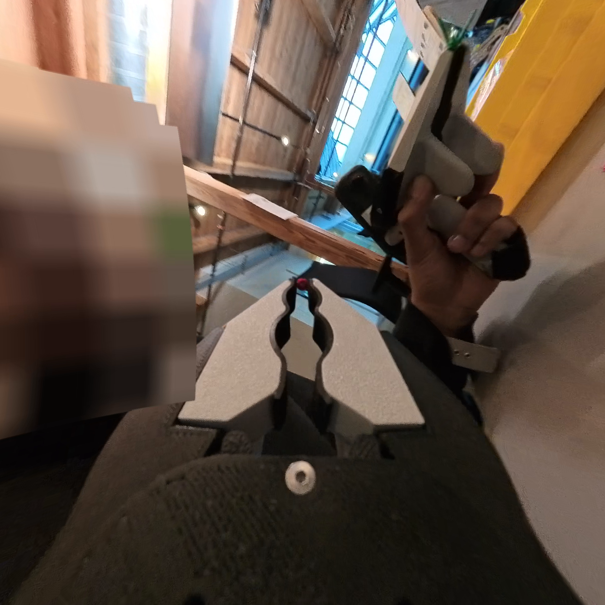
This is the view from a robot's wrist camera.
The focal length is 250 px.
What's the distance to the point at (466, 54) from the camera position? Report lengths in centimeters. 13.8 centimeters.
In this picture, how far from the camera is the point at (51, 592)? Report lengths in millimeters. 40 millimeters.
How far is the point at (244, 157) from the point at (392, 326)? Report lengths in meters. 3.623 meters.
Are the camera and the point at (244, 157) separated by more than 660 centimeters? No.
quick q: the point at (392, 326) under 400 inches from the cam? Yes.
